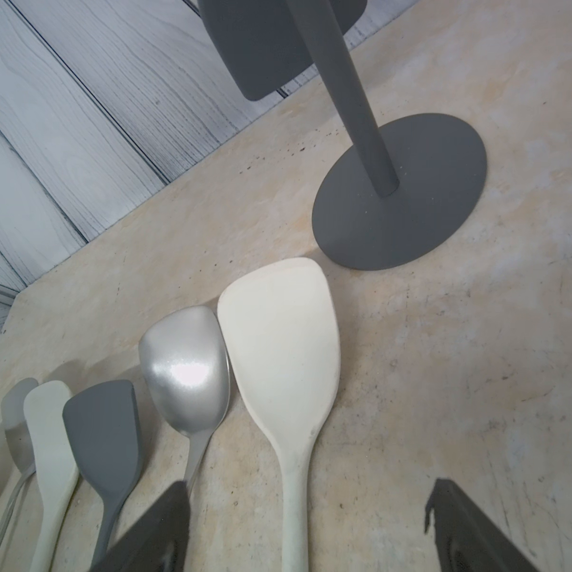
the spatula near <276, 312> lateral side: Left.
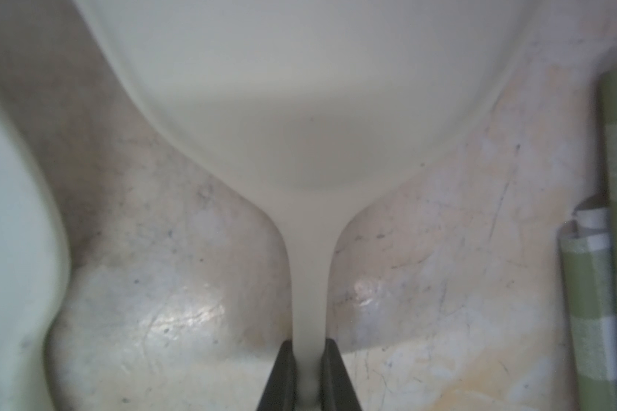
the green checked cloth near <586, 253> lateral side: Right.
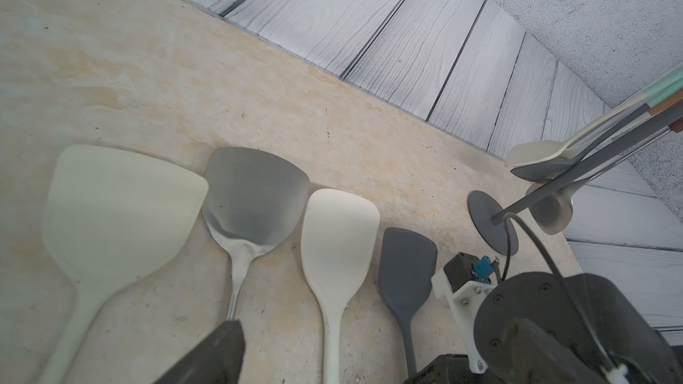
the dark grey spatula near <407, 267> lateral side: Right.
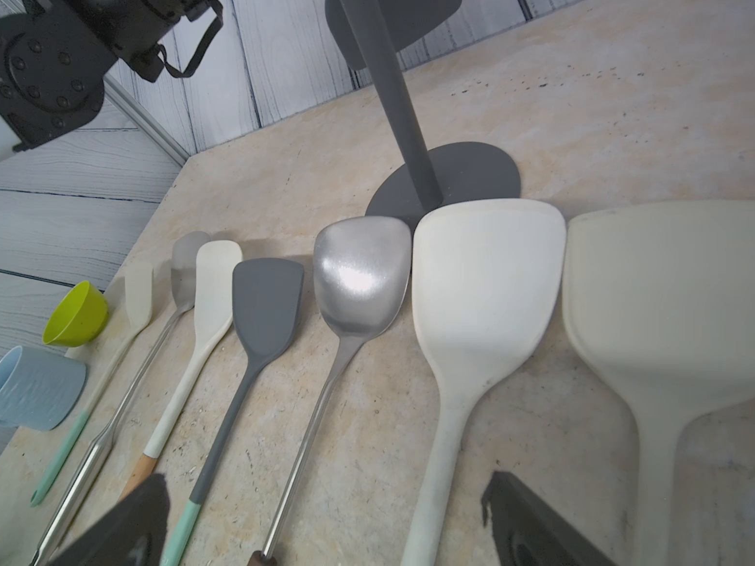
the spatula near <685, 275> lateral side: Right.
